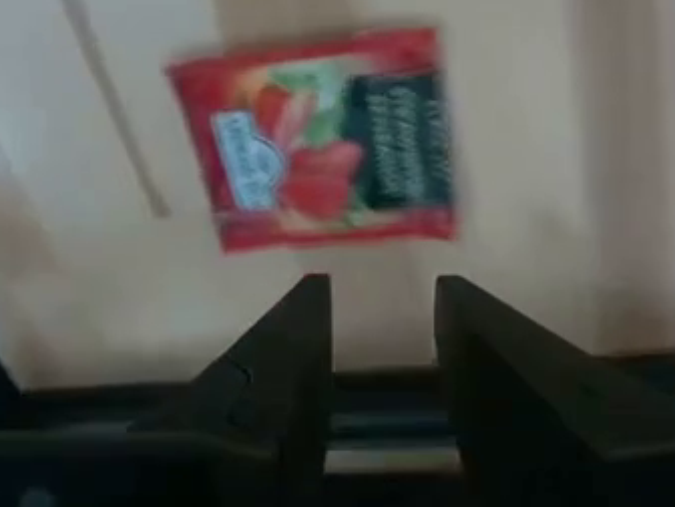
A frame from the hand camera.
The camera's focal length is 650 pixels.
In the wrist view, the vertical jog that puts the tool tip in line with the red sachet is 0.2 cm up.
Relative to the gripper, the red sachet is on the left.
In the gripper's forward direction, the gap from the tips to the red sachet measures 8.6 cm.
